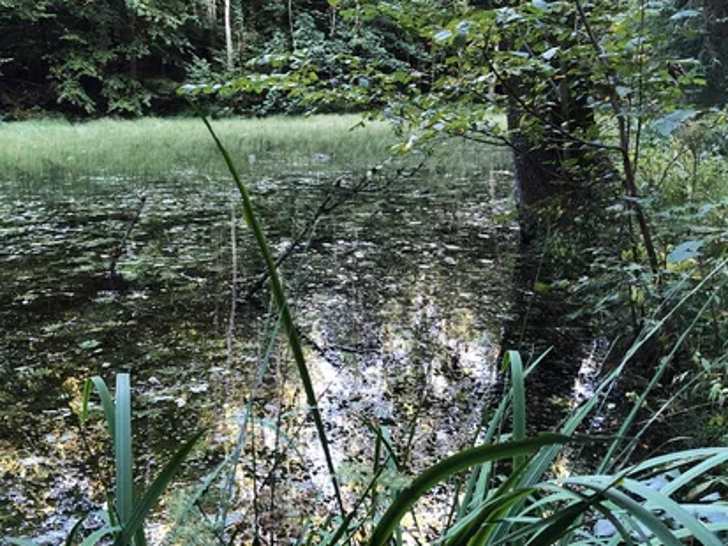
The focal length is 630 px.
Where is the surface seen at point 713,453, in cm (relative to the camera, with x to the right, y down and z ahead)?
(45, 23, 86)

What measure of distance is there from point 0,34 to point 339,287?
1992 cm

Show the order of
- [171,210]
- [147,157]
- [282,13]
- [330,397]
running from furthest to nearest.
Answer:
[282,13]
[147,157]
[171,210]
[330,397]

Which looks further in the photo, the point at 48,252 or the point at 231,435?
the point at 48,252

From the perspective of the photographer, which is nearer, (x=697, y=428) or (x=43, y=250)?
(x=697, y=428)

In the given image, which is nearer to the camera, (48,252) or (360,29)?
(360,29)

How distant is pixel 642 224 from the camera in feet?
8.73

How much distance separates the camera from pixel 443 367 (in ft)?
10.2

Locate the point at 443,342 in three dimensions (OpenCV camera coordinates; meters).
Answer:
(0.41, 0.36, 3.40)

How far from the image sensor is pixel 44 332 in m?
3.44

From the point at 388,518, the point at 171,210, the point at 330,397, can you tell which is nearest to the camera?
the point at 388,518

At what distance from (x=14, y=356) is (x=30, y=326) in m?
0.42

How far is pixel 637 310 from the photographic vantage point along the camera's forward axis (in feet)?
9.65

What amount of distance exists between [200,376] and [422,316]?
1.37 meters

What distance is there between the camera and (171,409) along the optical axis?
8.76 feet

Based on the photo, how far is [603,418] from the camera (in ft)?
8.56

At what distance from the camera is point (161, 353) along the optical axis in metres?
3.23

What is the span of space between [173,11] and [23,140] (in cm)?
1014

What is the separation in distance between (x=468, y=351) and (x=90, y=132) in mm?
13340

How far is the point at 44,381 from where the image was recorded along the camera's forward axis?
2.88 meters

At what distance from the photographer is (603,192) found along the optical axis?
371 cm

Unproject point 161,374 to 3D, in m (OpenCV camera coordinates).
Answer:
(-0.97, 0.48, 3.00)

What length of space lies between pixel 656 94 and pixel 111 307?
3140 millimetres
